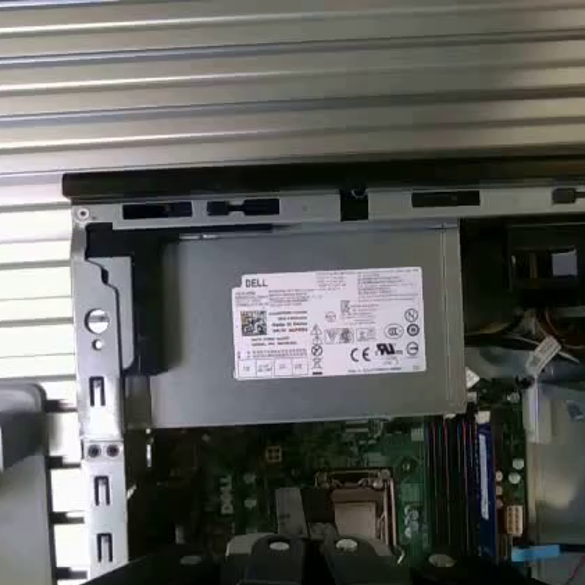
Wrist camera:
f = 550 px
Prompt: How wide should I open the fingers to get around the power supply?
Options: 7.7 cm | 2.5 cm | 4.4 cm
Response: 7.7 cm

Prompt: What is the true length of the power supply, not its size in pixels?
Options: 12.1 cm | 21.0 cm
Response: 12.1 cm

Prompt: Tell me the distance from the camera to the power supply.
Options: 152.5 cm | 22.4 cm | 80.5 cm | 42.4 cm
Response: 22.4 cm

